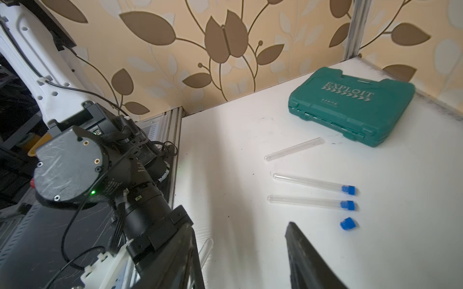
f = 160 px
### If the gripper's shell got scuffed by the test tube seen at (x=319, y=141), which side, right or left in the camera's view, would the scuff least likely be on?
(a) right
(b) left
b

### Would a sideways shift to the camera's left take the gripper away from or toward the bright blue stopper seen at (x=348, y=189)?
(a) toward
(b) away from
b

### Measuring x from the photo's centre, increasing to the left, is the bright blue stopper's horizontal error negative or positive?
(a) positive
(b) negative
b

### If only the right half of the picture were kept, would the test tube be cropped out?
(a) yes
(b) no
b

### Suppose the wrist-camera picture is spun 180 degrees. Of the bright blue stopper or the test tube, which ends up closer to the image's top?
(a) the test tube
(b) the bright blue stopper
b

